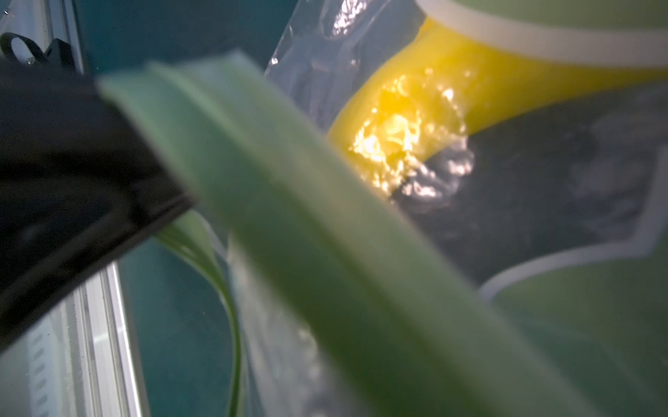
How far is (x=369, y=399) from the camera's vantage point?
61 millimetres

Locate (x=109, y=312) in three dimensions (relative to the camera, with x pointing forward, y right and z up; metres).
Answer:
(0.168, -0.161, -0.075)

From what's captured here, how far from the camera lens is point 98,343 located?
16.8 cm

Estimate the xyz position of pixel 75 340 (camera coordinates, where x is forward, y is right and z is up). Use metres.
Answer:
(0.178, -0.196, -0.100)

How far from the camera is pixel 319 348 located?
0.100 metres

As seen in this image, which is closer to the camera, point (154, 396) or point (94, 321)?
point (154, 396)

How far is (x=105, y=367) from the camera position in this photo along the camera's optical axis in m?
0.162

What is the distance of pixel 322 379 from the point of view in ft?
0.210

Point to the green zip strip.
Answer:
(325, 235)

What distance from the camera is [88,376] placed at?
167mm

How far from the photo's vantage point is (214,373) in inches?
5.07

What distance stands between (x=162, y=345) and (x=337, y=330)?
0.416ft

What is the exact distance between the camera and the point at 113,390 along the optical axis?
15.6 cm

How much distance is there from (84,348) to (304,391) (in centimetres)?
17.8

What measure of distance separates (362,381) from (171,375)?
139 millimetres

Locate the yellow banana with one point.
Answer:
[415,107]

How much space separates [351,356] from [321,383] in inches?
0.49
